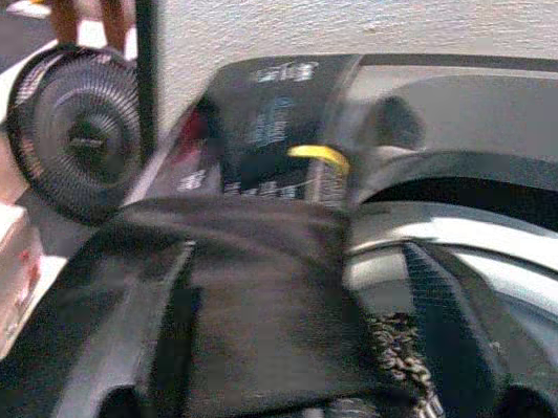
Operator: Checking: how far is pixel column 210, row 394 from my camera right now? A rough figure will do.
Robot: About 10 cm.
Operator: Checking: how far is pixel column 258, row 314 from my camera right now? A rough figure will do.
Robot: About 12 cm.
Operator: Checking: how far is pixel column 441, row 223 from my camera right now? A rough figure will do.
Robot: About 37 cm.
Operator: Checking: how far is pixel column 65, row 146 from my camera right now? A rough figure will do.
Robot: About 89 cm.
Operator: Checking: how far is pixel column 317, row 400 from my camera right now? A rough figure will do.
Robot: About 10 cm.
